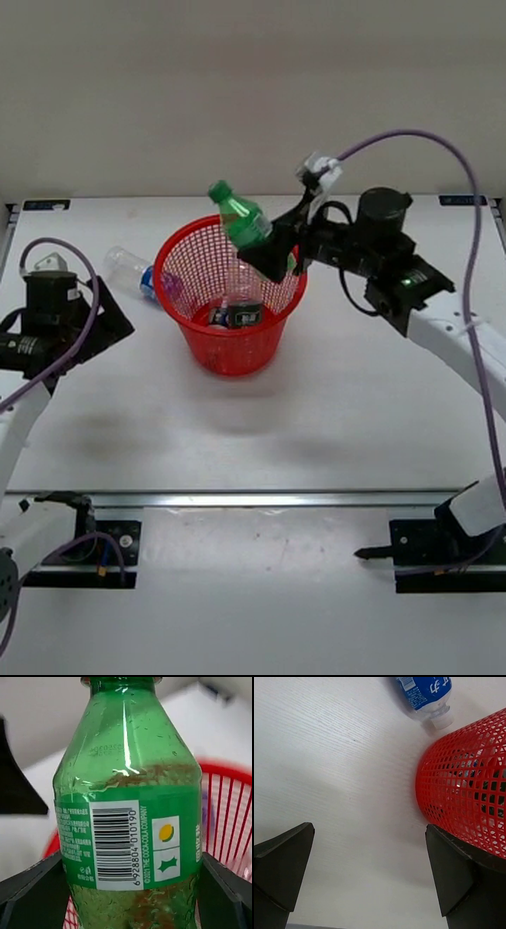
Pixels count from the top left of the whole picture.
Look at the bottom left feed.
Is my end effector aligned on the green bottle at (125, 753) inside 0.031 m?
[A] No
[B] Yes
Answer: A
